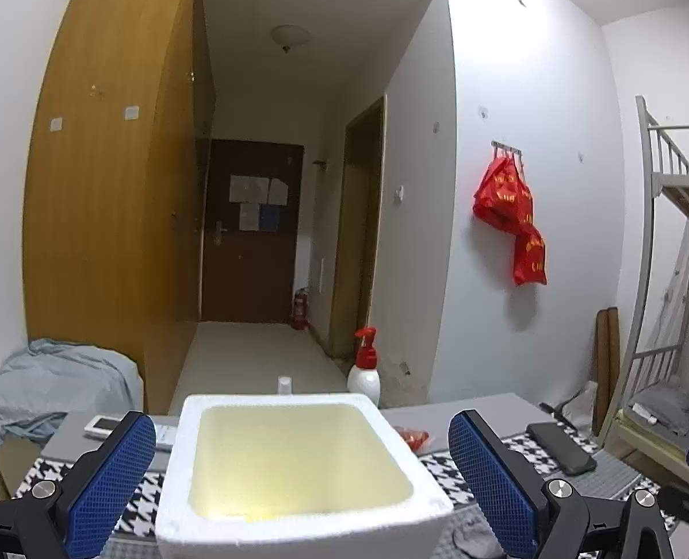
Q1. how about the spot at x=567, y=265, is it farther than 0.7 m from the camera
Yes or no?
A1. yes

Q2. how about the foam box near x=298, y=535, is it farther than 0.21 m from the camera
Yes or no?
A2. no

Q3. how about the spot at x=387, y=80, is it farther than 4 m from the camera
Yes or no?
A3. no

Q4. how about the spot at x=553, y=111, is it farther than 1 m from the camera
Yes or no?
A4. yes

